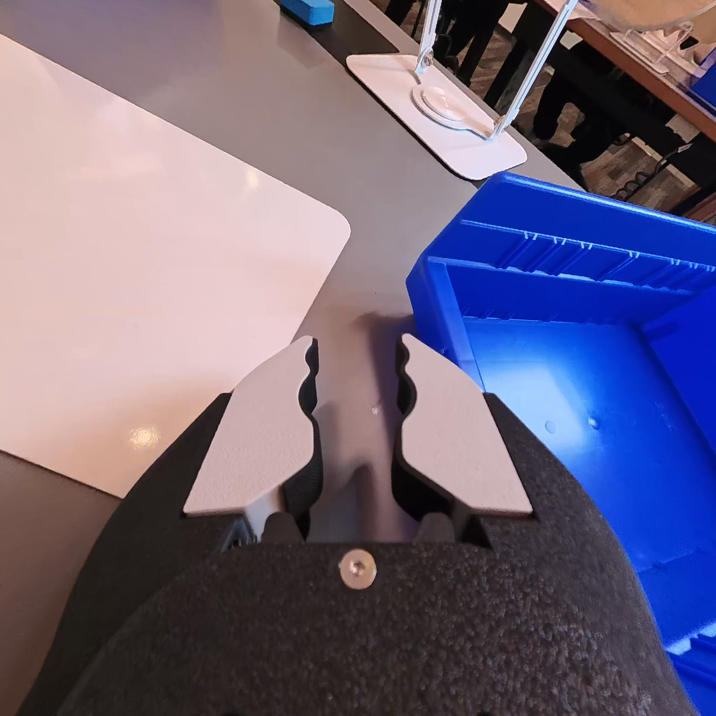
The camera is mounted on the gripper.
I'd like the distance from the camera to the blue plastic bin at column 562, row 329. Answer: ~26.6 centimeters.
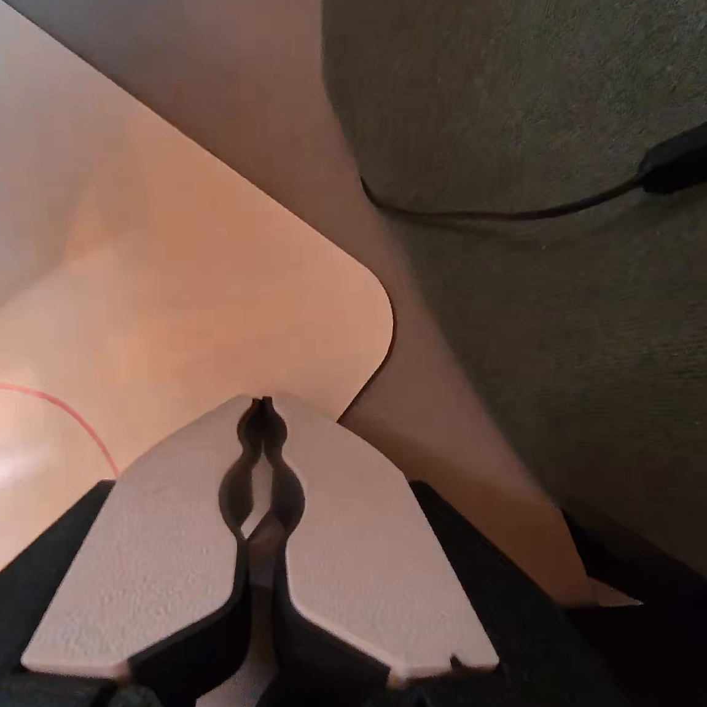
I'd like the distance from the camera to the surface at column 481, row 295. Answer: ~14.6 centimeters.
